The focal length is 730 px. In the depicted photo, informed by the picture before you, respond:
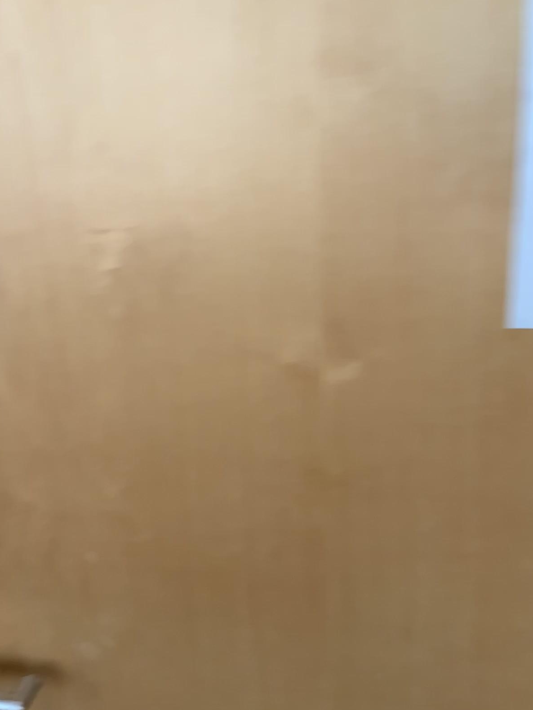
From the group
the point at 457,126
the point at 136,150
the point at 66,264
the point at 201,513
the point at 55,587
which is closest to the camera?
the point at 457,126

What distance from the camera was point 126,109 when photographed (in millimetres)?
543

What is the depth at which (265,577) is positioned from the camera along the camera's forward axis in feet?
2.22

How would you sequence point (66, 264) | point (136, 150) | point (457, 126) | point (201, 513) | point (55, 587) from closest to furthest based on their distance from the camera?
point (457, 126) → point (136, 150) → point (66, 264) → point (201, 513) → point (55, 587)

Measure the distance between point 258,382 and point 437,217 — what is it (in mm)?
196

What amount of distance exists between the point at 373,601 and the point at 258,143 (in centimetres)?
41

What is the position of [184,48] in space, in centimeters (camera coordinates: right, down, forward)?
(-6, -22, 52)

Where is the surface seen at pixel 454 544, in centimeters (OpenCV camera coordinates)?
(16, 16, 63)

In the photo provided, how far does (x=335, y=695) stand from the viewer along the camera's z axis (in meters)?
0.71

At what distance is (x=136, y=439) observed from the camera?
65 centimetres

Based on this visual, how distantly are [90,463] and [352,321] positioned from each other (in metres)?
0.27

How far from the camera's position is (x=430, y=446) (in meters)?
0.60

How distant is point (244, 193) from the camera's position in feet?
1.81

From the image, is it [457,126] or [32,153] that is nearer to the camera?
[457,126]

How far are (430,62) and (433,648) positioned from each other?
0.50 m

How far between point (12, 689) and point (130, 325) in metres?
0.43

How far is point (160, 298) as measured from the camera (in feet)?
1.96

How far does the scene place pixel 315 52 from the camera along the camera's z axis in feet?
1.66

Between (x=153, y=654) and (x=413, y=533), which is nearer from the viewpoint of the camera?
(x=413, y=533)

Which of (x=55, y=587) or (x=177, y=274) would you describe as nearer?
(x=177, y=274)

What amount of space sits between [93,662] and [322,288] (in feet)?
1.52

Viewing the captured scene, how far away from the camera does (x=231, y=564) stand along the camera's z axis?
2.22 feet

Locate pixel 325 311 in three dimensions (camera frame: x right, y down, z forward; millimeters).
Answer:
(47, -34, 576)
